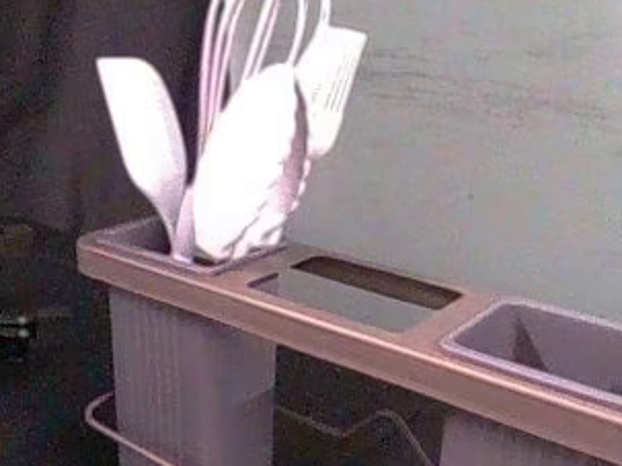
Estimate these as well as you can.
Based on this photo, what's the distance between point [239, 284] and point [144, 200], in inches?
28.4
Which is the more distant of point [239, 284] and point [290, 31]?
point [290, 31]
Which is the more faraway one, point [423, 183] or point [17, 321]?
point [423, 183]
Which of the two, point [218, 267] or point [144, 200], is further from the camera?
point [144, 200]
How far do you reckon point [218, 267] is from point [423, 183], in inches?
24.7
